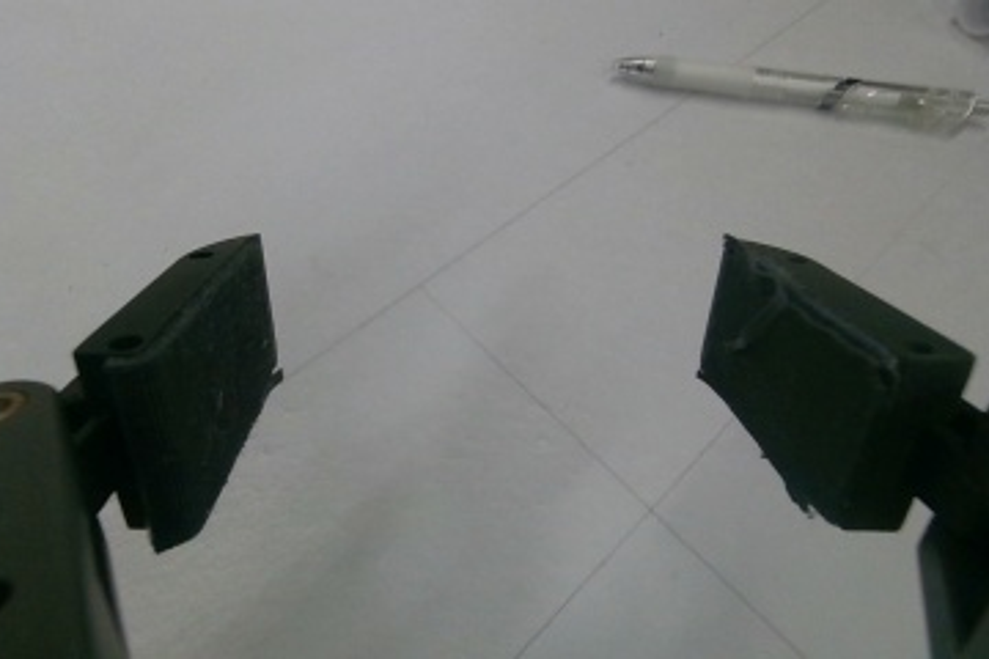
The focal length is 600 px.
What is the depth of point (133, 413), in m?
0.071
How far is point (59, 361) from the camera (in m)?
0.165
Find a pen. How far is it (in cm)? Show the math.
Pixel: (929, 108)
Endpoints: (618, 73), (984, 115)
Size in pixels = √((984 − 618)² + (115 − 73)²) = 368 px
Actual size ≈ 14.6 cm
Depth = focal length × actual size ÷ size in pixels = 600 × 14.6 ÷ 368 = 23.8 cm
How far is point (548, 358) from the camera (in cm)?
17.3
